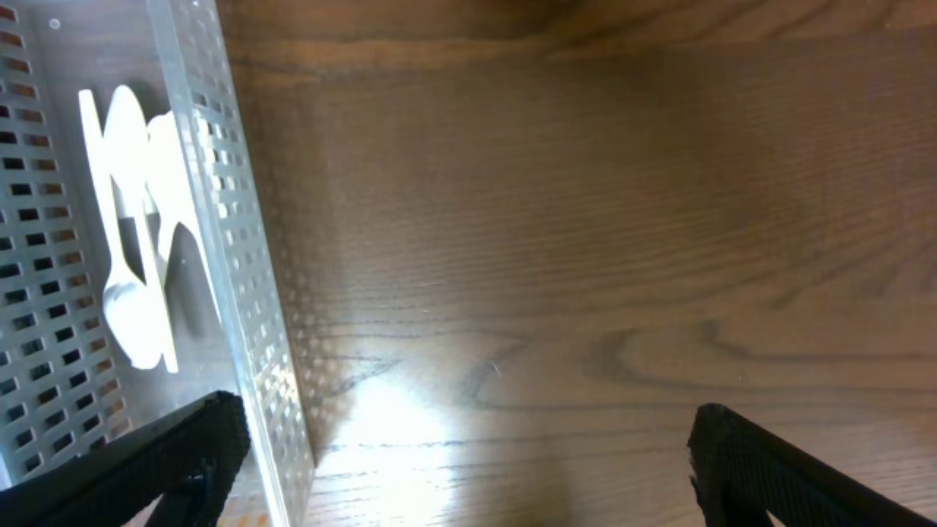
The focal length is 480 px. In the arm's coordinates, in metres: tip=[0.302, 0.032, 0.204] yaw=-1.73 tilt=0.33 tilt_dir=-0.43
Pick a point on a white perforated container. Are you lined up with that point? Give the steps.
White perforated container: at (82, 44)
Spot straight below the gripper: (435, 277)
Error right in the picture ≈ -0.201 m
Error up in the picture ≈ 0.138 m
Picture right, in the arm's axes = (cos(yaw), sin(yaw)) = (cos(-1.73), sin(-1.73)) = (-0.159, -0.987)
Picture up, in the arm's axes = (-sin(yaw), cos(yaw)) = (0.987, -0.159)
Move = error right × picture right + error up × picture up = -0.201 × (-0.159, -0.987) + 0.138 × (0.987, -0.159) = (0.168, 0.176) m
Goal = tip + move = (0.302, 0.032) + (0.168, 0.176) = (0.470, 0.208) m
Distance to move = √(0.168² + 0.176²) = 0.243 m
Lined up (within 0.02 m)? 0.243 ≥ 0.02, so no
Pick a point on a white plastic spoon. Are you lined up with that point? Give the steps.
White plastic spoon: at (125, 290)
Spot straight below the gripper: (435, 277)
Error right in the picture ≈ -0.186 m
Error up in the picture ≈ -0.004 m
Picture right, in the arm's axes = (cos(yaw), sin(yaw)) = (cos(-1.73), sin(-1.73)) = (-0.159, -0.987)
Picture up, in the arm's axes = (-sin(yaw), cos(yaw)) = (0.987, -0.159)
Move = error right × picture right + error up × picture up = -0.186 × (-0.159, -0.987) + (-0.004) × (0.987, -0.159) = (0.026, 0.184) m
Goal = tip + move = (0.302, 0.032) + (0.026, 0.184) = (0.328, 0.216) m
Distance to move = √(0.026² + 0.184²) = 0.186 m
Lined up (within 0.02 m)? 0.186 ≥ 0.02, so no
